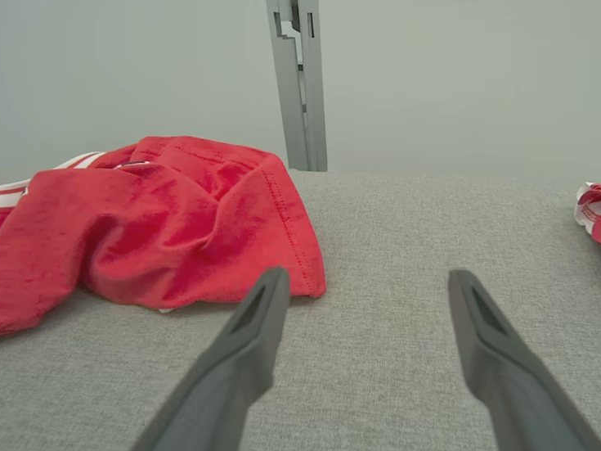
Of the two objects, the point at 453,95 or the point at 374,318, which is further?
the point at 453,95

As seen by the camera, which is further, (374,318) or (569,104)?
(569,104)

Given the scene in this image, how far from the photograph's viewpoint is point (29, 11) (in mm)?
742

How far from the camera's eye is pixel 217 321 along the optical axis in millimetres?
253

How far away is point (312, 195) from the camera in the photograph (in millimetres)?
395

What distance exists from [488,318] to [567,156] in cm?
73.2

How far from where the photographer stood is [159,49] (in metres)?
0.725

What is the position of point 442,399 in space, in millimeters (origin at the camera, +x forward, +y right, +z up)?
(192, 72, -88)

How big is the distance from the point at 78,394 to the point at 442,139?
64.7cm

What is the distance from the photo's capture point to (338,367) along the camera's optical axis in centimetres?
21.5

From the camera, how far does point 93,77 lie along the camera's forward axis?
778mm

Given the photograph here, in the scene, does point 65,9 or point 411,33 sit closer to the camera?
point 411,33

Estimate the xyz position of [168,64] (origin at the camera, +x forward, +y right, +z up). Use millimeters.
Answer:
(735, -224, 276)

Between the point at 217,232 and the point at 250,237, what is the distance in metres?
0.021

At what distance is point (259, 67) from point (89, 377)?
0.591m

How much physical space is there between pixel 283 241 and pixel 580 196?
0.239 meters

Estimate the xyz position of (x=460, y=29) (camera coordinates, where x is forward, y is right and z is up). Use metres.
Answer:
(0.606, 0.247, 0.302)

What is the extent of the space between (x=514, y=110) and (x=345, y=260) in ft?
1.732

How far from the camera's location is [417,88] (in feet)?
2.182

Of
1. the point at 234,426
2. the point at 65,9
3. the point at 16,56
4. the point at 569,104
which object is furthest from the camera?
the point at 16,56

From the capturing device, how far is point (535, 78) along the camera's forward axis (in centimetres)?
61.3

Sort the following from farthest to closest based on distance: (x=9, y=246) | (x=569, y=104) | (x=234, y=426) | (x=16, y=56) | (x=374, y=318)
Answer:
(x=16, y=56)
(x=569, y=104)
(x=9, y=246)
(x=374, y=318)
(x=234, y=426)

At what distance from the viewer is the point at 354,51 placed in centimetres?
65.9
